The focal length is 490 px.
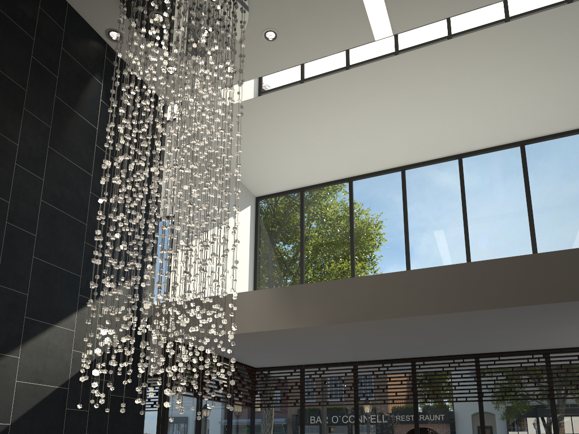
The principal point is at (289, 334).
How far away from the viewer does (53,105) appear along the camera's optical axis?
4715 millimetres

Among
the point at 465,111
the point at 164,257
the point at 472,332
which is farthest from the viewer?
the point at 465,111

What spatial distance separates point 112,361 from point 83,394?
1035mm

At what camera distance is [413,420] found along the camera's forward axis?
22.7ft

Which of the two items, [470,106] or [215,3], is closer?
[215,3]

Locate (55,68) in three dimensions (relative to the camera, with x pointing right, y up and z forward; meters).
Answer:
(-2.29, 2.59, 4.76)

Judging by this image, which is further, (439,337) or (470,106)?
(470,106)

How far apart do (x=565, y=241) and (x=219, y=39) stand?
201 inches

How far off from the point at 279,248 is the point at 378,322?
3.72 metres

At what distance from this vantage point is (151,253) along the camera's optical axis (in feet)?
19.4

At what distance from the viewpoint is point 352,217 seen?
7976 millimetres

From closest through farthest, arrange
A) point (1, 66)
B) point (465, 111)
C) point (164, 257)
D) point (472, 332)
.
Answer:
point (1, 66) < point (472, 332) < point (164, 257) < point (465, 111)

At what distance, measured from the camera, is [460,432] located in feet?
21.8

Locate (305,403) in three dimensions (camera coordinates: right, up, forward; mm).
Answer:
(242, -1074, 7572)

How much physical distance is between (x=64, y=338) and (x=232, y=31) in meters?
3.47

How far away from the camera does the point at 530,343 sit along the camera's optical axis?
6.09 metres

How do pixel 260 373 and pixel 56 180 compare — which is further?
pixel 260 373

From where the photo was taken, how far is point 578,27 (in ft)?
17.2

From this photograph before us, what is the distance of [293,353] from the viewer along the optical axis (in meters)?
6.80

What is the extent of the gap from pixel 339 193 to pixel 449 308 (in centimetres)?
408

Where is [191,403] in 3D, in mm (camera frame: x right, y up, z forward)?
(-1289, -916, 6406)

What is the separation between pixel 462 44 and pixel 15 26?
457 centimetres

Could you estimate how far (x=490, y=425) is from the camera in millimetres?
6525
